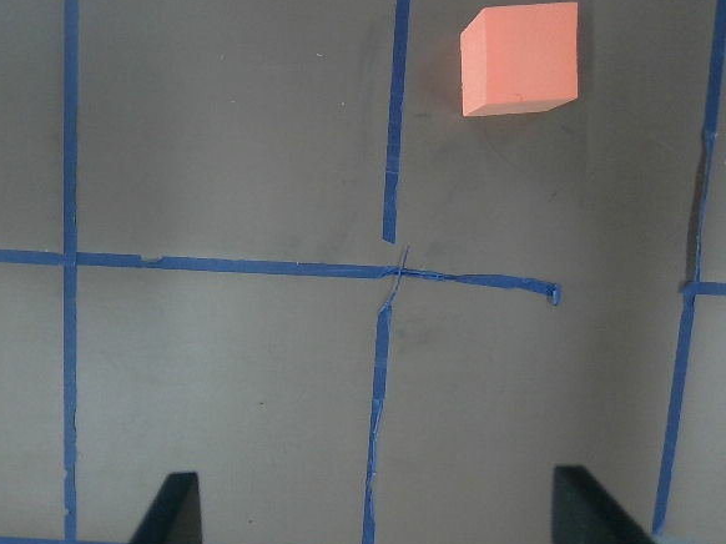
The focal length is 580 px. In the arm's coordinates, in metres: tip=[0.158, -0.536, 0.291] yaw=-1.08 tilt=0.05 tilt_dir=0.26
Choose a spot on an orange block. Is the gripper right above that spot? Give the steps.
Orange block: at (517, 48)
Going straight down, the gripper lands at: (344, 325)
Error right in the image ≈ 0.114 m
Error up in the image ≈ 0.187 m
Image right, in the arm's axes = (cos(yaw), sin(yaw)) = (cos(-1.08), sin(-1.08)) = (0.471, -0.882)
Image up, in the arm's axes = (-sin(yaw), cos(yaw)) = (0.882, 0.471)
Move = error right × image right + error up × image up = 0.114 × (0.471, -0.882) + 0.187 × (0.882, 0.471) = (0.219, -0.012) m
Target = tip + move = (0.158, -0.536) + (0.219, -0.012) = (0.377, -0.548) m
Length of the move = √(0.219² + (-0.012)²) = 0.219 m
Lined up (within 0.02 m)? 0.219 ≥ 0.02, so no
